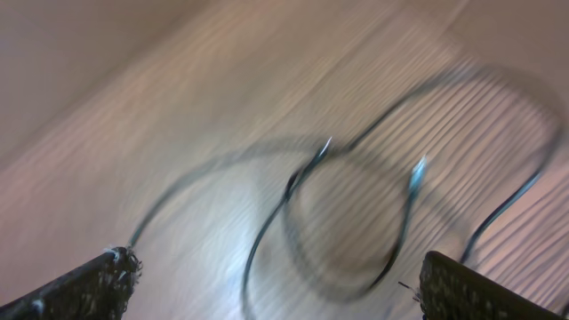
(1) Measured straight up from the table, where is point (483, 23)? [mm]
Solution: 15 millimeters
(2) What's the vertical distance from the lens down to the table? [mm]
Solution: 282 millimeters
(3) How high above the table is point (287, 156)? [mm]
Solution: 0 millimeters
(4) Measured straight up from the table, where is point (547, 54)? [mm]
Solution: 16 millimeters
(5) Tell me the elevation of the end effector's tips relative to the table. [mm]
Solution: 182 millimeters
